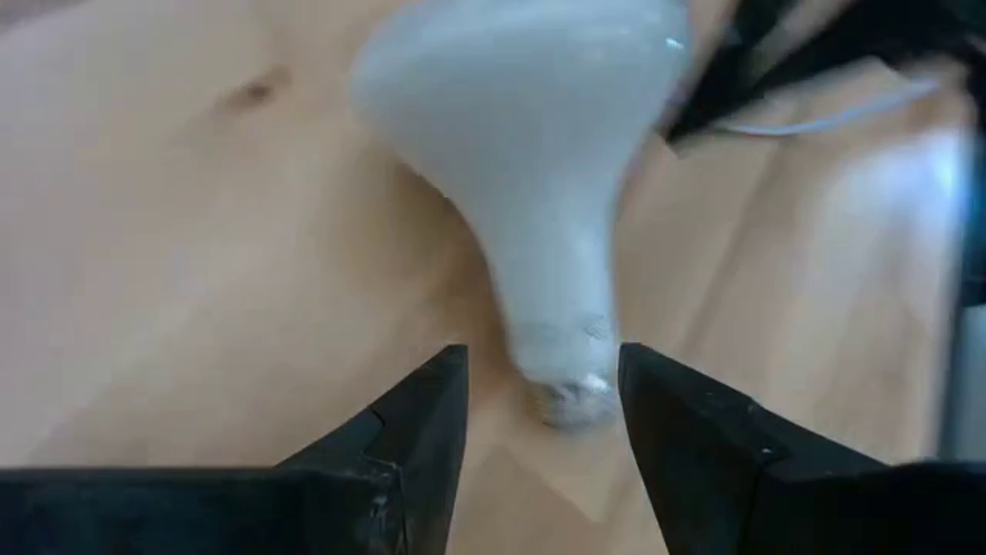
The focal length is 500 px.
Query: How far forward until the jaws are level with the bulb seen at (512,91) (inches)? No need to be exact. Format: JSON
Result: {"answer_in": 1}
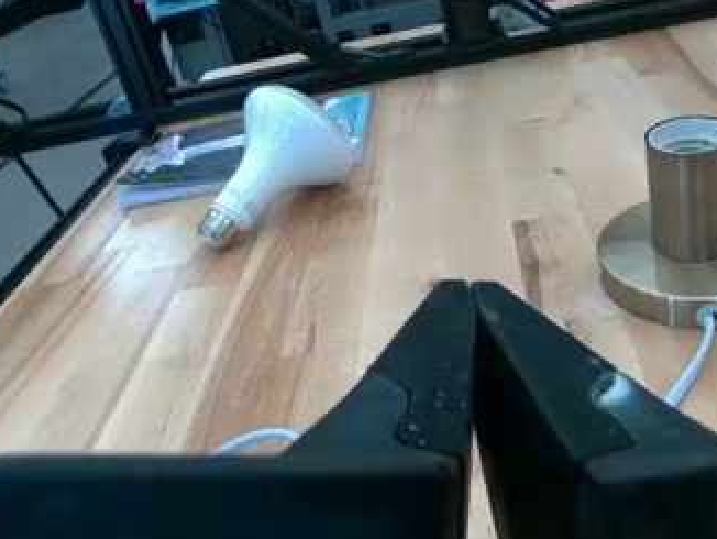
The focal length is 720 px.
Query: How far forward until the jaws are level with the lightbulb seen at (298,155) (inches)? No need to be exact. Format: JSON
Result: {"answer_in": 15}
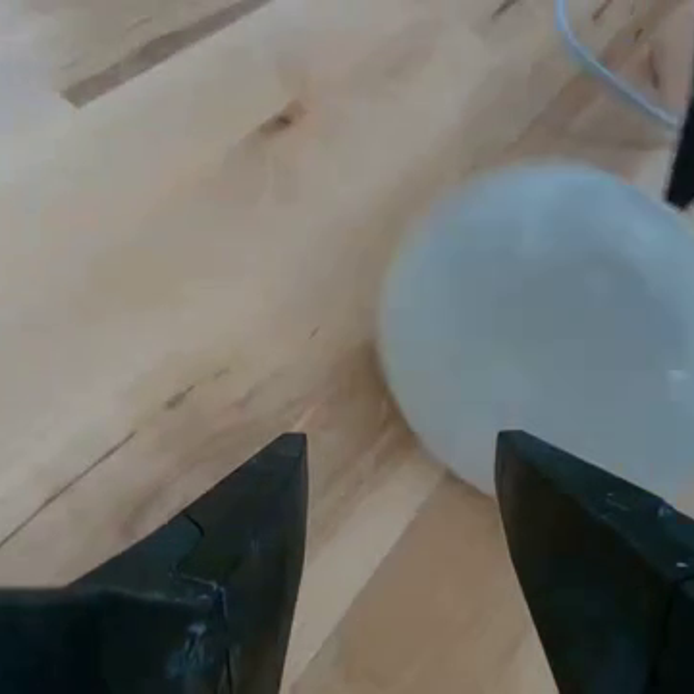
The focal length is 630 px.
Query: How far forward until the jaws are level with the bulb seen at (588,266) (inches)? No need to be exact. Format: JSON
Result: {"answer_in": 6}
